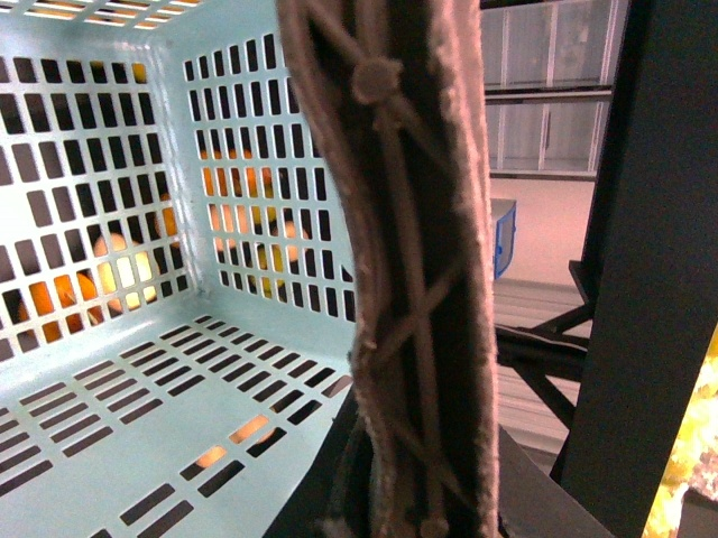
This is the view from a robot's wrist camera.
Input: Any idea how far the surface at column 241, row 68 is from the surface at column 109, row 390 in centimetres? Round it.
Output: 22 centimetres
Input: Along the viewing direction, how far away is the surface at column 47, row 98 in centimetres? Round it.
Output: 27 centimetres
Input: Depth estimate for the surface at column 241, row 68, please. Measure in centimetres. Round it.
Output: 29 centimetres
Input: Let me know the depth of the surface at column 121, row 251. Measure in centimetres. Round it.
Output: 32 centimetres
Input: What is the depth value of the surface at column 98, row 101 in centimetres? Round it.
Output: 29 centimetres
Input: Estimate the distance that separates the surface at column 178, row 30 and the surface at column 98, row 101. Measure in centimetres. Round it.
Output: 7 centimetres
Input: depth of the surface at column 22, row 161
Measure in centimetres. Round it.
Output: 26 centimetres
